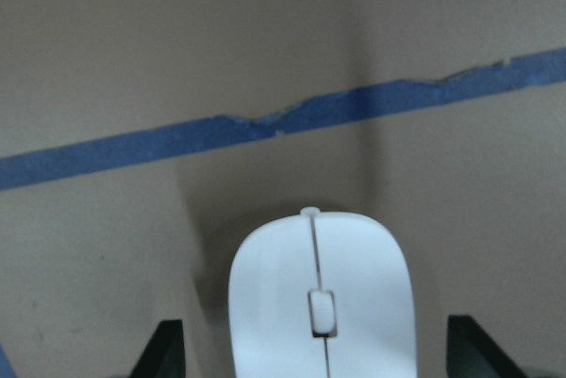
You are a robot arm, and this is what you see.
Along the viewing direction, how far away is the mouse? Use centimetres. 13.0 cm
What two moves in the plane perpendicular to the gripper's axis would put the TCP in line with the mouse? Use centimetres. 0.1 cm to the right / 2.0 cm up
